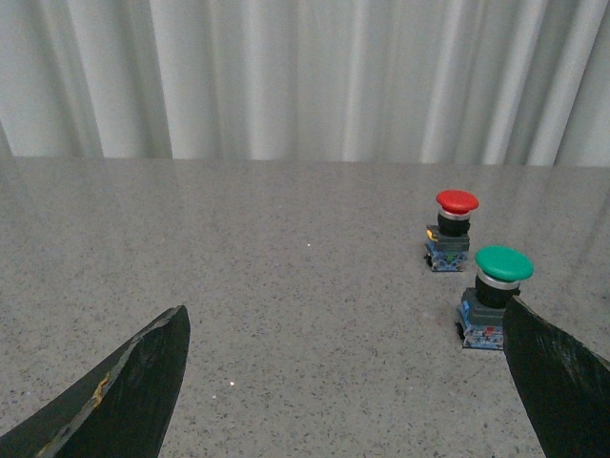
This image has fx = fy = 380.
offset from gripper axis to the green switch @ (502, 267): Right: 12.8cm / down: 8.0cm.
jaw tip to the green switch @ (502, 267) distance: 20.3cm.
